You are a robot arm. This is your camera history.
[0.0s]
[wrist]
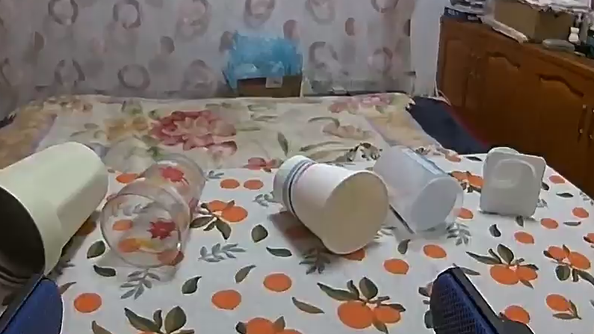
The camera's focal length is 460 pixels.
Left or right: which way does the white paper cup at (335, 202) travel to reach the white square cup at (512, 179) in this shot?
right

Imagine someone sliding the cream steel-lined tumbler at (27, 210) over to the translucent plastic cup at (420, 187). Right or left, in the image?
right

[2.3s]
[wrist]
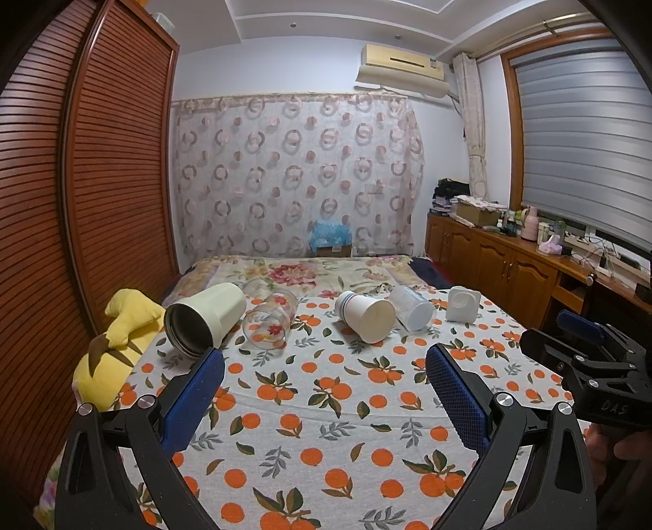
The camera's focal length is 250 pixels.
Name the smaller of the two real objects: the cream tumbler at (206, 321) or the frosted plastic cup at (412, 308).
the frosted plastic cup

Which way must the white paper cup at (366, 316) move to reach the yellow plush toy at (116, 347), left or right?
left

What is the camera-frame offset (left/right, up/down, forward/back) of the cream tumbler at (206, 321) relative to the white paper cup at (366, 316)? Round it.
21 centimeters left, 0 centimeters down, 6 centimeters back

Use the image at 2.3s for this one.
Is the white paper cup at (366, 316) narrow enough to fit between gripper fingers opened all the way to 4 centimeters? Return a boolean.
false

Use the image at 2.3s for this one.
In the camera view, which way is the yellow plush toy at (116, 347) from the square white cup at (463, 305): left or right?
left

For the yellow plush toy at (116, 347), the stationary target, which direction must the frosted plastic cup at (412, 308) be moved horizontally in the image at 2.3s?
left

